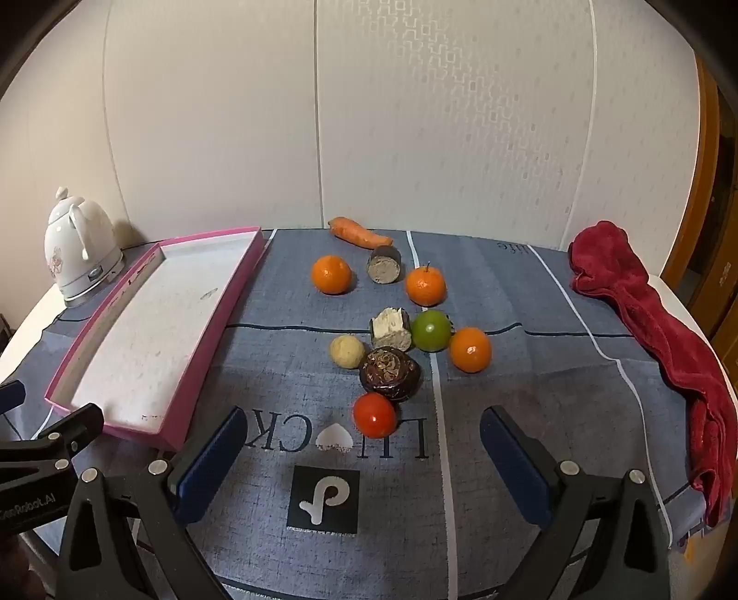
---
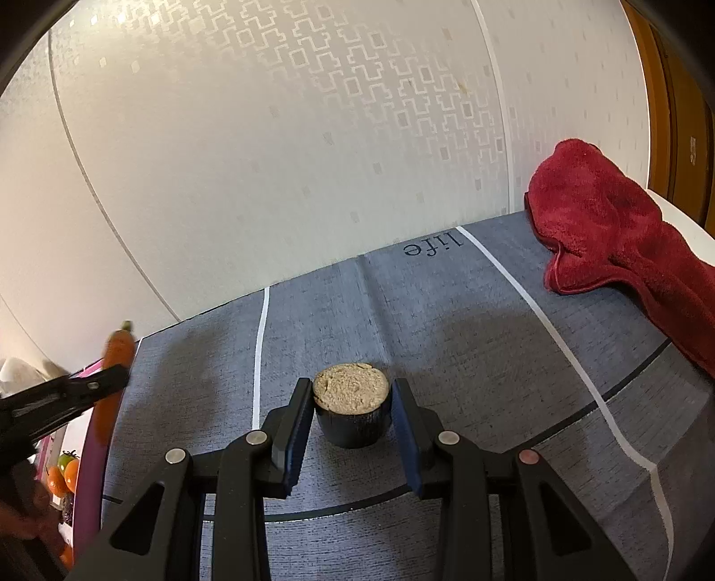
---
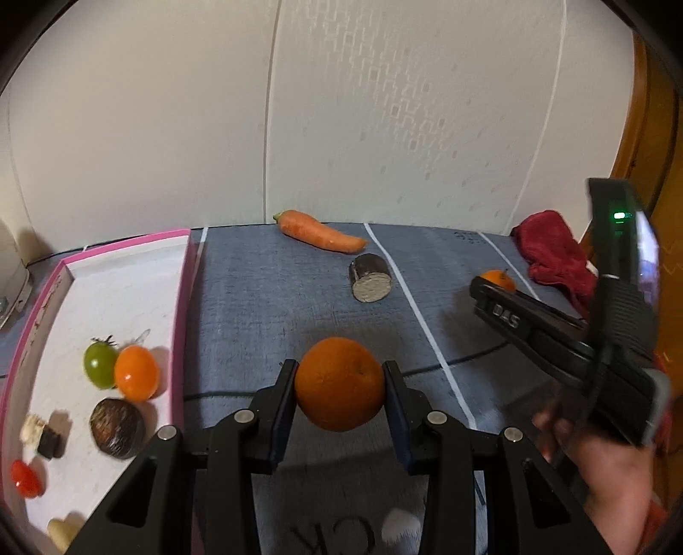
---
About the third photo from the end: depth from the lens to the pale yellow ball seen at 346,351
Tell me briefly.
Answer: 8.2 inches or so.
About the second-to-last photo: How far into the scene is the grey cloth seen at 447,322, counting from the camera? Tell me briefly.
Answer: Close to 6.7 inches.
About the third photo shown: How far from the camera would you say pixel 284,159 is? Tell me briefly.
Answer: 9.9 inches.
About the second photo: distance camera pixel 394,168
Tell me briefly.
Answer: Estimated at 8.3 inches.
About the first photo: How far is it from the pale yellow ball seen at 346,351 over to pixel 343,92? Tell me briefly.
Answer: Close to 12.5 inches.
